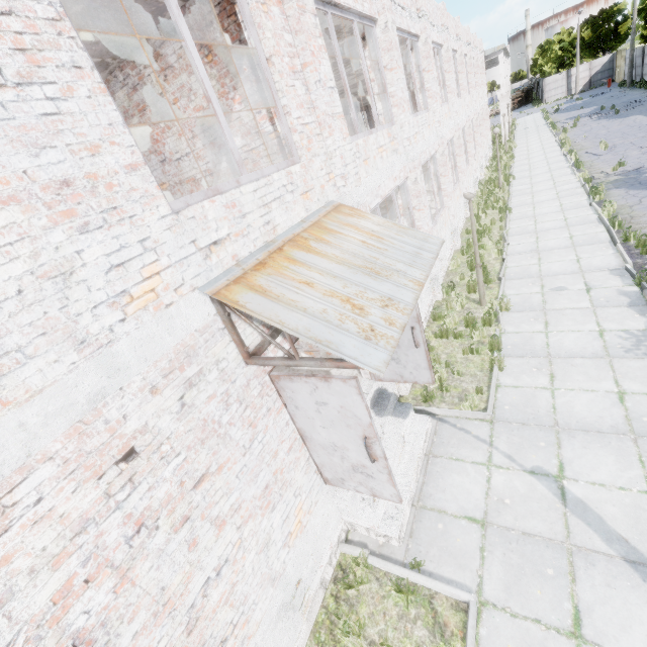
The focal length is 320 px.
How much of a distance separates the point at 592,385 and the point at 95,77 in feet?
27.7

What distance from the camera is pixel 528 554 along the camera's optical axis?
4.36m

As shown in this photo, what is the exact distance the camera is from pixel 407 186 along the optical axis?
9.30m

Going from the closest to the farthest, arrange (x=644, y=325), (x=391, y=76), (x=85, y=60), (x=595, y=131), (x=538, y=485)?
1. (x=85, y=60)
2. (x=538, y=485)
3. (x=644, y=325)
4. (x=391, y=76)
5. (x=595, y=131)

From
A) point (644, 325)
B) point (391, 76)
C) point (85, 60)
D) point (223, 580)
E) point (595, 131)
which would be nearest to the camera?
point (85, 60)

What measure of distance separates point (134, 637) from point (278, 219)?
4.26 meters

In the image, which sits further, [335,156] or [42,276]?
[335,156]

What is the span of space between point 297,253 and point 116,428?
255 centimetres

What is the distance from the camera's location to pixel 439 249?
15.3 ft

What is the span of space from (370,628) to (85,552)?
3.85m

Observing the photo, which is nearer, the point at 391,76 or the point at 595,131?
the point at 391,76

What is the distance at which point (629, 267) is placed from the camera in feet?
28.6

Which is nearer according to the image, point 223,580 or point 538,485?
point 223,580

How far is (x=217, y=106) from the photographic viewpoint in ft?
11.8

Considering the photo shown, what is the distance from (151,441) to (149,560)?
3.16 ft

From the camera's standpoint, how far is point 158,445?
9.05 feet

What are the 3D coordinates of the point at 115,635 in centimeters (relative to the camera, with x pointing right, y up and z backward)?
(-156, -234, -243)

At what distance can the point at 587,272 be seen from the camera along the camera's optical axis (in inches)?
370

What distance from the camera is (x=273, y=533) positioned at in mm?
3895

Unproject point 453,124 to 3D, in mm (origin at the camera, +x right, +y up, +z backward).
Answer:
(6089, 9312, -15164)

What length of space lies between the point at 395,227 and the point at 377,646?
18.4 ft

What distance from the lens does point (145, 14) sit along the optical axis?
15.2 feet

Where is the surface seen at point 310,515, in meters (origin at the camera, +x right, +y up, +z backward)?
(-0.18, -2.69, -4.54)
